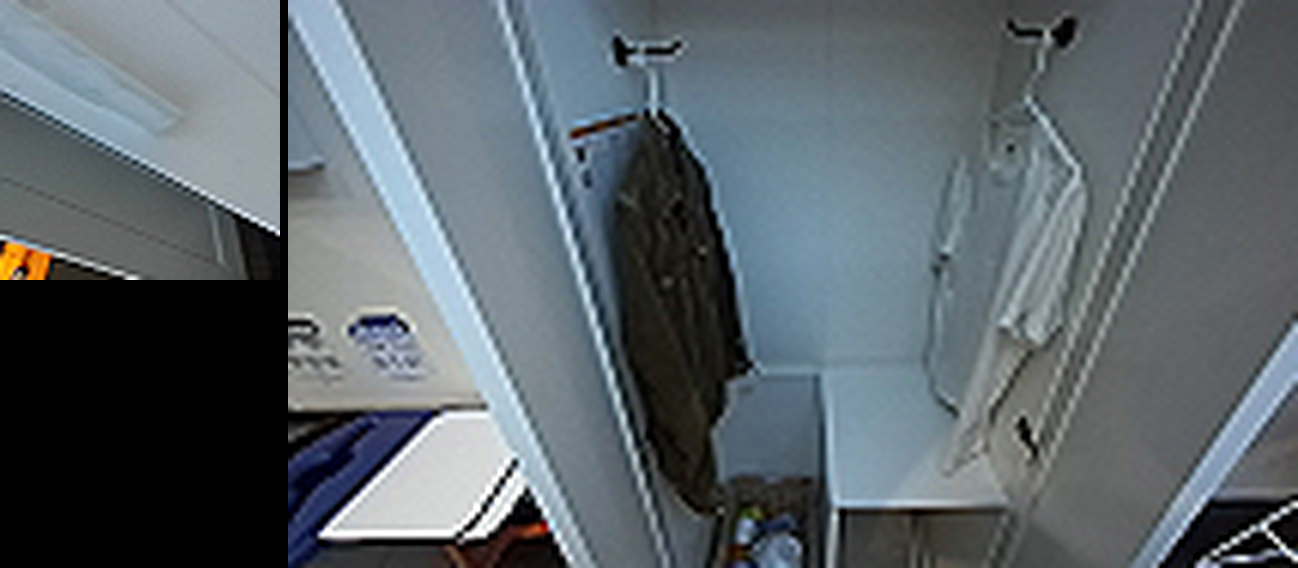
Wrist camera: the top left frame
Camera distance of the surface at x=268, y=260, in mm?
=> 1148 millimeters
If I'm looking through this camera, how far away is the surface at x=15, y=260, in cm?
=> 206.9 centimeters
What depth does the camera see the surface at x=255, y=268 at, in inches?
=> 45.7 inches
